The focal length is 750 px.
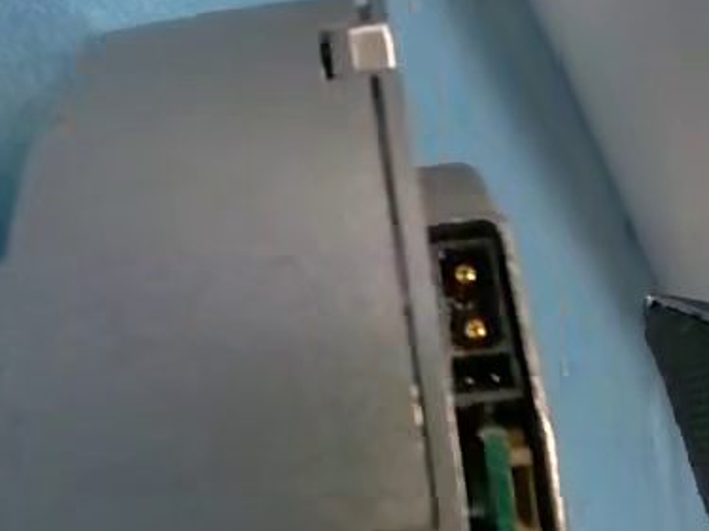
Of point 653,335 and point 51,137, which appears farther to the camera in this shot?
point 653,335

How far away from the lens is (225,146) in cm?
6.7

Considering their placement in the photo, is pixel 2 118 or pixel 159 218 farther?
pixel 2 118

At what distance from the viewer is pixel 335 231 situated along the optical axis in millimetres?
63

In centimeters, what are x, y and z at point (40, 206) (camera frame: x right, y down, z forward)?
(-2.8, -0.5, 6.6)

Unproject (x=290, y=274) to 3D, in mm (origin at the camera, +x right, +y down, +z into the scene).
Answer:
(-5, 1, 62)

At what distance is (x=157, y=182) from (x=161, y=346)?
0.049ft

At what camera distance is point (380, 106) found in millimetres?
68

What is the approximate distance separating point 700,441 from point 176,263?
69mm

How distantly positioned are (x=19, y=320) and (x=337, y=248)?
27 millimetres

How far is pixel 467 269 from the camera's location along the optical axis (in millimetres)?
78

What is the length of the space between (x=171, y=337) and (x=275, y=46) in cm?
3.2

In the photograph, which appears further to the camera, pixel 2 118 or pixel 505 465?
pixel 2 118

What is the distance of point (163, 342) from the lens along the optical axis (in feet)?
0.199

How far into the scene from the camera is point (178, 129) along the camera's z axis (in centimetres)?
6.9

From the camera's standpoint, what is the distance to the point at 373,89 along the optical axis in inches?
2.74

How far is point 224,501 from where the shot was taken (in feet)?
0.190
